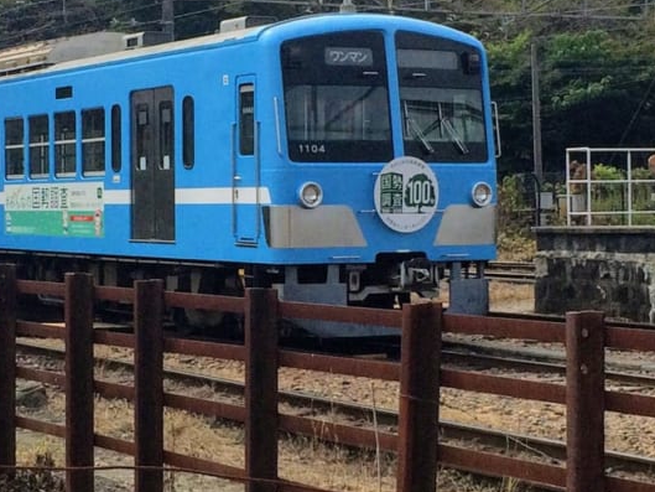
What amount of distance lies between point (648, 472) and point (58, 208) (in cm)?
1008

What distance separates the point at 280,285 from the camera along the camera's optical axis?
14882 millimetres

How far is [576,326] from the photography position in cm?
524

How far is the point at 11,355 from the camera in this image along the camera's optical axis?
8.42 metres

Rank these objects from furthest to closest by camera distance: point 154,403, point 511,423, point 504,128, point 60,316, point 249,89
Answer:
point 504,128, point 60,316, point 249,89, point 511,423, point 154,403

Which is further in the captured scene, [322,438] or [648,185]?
[648,185]

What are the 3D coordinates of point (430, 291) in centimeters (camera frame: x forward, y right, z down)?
(1548, 100, 45)

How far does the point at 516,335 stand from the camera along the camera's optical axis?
5819 mm

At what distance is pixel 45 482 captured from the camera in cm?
831

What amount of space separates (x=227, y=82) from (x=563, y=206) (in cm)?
1689

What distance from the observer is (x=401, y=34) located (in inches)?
594

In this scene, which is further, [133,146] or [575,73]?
[575,73]

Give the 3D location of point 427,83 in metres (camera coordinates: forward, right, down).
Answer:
(15.31, 0.97, -1.57)

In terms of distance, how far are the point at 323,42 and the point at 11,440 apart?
277 inches

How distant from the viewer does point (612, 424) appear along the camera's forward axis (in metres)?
11.3

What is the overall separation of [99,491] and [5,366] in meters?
0.95

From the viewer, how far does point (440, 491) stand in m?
9.21

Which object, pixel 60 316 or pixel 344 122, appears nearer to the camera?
pixel 344 122

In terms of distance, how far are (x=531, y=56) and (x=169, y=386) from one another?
29405 millimetres

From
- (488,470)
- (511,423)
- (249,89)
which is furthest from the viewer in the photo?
(249,89)

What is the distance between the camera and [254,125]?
47.2 feet

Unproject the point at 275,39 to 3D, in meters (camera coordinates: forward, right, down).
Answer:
(14.28, -0.47, -1.88)

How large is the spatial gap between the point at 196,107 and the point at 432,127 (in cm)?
230
